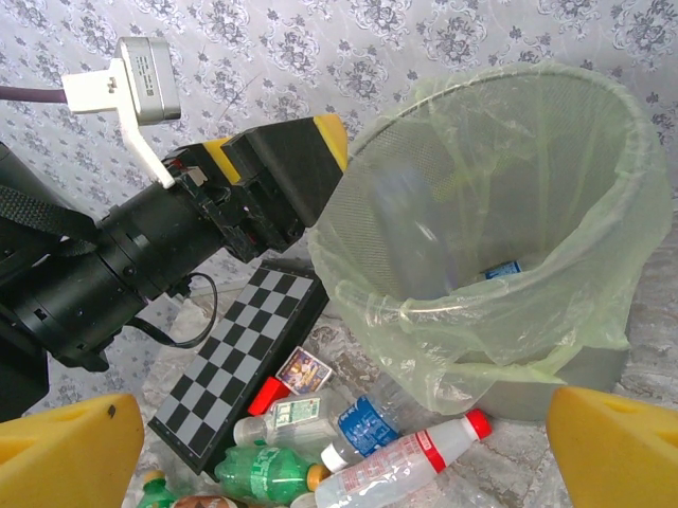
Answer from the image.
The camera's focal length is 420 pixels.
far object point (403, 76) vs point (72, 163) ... point (72, 163)
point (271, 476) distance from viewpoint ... 49.7 cm
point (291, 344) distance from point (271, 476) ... 21.6 cm
